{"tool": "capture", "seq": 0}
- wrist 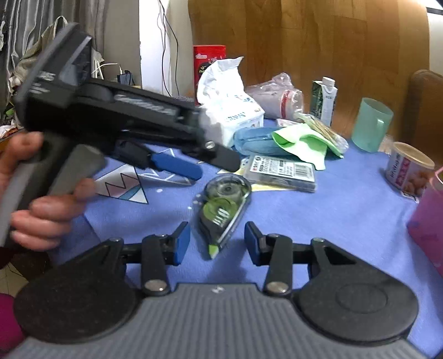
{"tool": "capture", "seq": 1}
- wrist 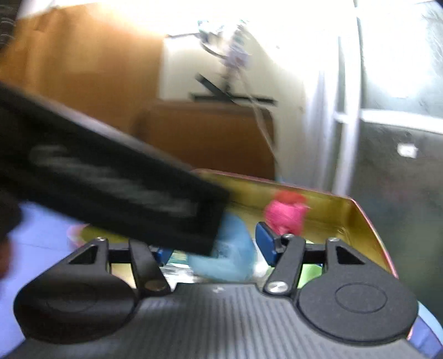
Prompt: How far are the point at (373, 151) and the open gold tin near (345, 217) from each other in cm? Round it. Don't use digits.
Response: Seventeen centimetres

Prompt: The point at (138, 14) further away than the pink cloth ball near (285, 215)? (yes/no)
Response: Yes

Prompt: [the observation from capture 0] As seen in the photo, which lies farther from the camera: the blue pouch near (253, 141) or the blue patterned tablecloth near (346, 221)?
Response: The blue pouch

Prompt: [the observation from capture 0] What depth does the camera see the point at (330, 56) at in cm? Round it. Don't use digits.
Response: Forty centimetres

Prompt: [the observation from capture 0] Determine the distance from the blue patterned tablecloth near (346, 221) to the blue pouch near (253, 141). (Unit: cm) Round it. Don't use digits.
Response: Eighteen centimetres

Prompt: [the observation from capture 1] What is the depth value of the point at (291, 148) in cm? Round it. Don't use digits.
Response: Sixty centimetres

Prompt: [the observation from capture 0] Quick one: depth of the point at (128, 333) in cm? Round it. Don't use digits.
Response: Four centimetres

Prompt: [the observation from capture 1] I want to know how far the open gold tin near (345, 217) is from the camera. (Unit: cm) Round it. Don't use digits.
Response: Thirty-three centimetres

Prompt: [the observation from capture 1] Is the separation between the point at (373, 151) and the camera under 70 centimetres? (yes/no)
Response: Yes

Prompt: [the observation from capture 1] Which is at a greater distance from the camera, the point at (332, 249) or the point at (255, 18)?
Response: The point at (255, 18)

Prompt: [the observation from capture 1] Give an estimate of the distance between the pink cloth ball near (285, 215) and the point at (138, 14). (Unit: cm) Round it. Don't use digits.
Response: Sixty centimetres

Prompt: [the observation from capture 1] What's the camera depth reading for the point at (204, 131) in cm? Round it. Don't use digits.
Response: Forty-nine centimetres

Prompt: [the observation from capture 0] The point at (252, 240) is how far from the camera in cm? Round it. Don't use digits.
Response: Eleven centimetres

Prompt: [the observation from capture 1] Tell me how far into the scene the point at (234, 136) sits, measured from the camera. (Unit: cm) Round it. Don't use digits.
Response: Fifty-one centimetres

